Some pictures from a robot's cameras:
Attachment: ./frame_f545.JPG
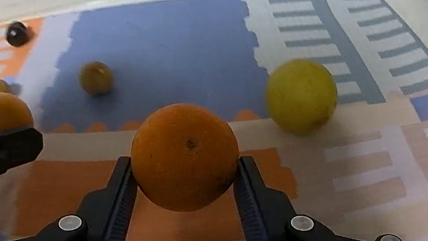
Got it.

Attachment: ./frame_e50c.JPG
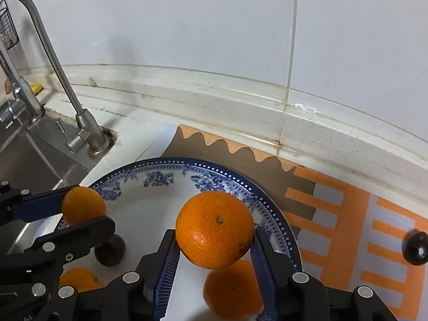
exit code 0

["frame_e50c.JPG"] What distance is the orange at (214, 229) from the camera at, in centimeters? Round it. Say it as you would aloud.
ten centimetres
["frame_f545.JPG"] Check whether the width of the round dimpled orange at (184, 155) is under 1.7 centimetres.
no
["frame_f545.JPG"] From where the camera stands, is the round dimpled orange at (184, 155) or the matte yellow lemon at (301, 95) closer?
the round dimpled orange
